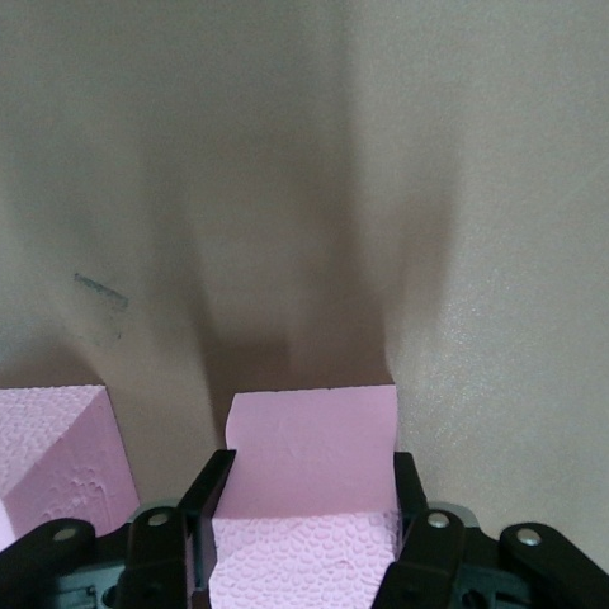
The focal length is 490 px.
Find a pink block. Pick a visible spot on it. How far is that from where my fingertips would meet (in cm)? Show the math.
Where the fingertips would meet: at (311, 495), depth: about 16.4 cm
Pink block: at (306, 519), depth: about 12.9 cm
Forward = object depth - fingertip depth = 12.9 - 16.4 = -3.5 cm
Right of the fingertips: about 0.1 cm
Down from the fingertips: about -0.7 cm
Straight-line distance = sqrt(forward^2 + right^2 + down^2) = sqrt((-3.5)^2 + 0.1^2 + (-0.7)^2) = 3.6 cm
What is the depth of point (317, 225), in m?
0.159
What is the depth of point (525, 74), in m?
0.141
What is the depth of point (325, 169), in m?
0.153
